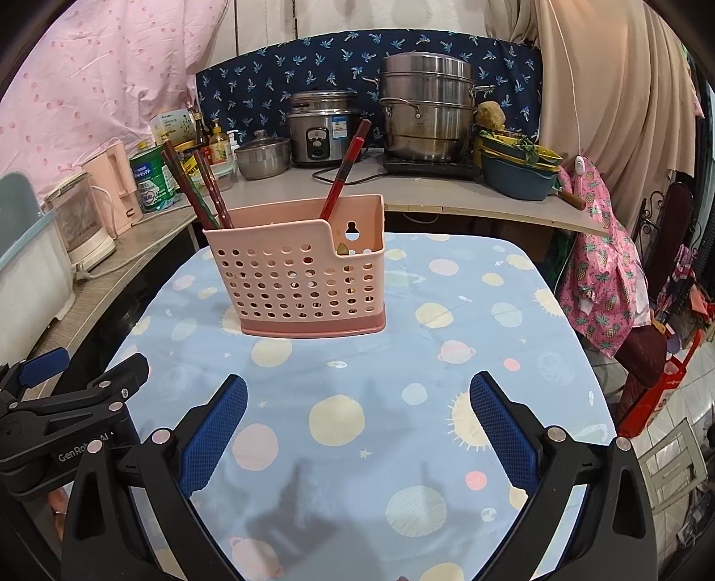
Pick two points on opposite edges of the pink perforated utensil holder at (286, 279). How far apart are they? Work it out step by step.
Physical span: about 15.9 cm
Edges: (292, 201), (304, 337)
Span in the image = sqrt((304 - 292)^2 + (337 - 201)^2) = 137 px
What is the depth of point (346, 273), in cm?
27.5
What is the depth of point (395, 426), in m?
0.23
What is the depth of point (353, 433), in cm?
23.2
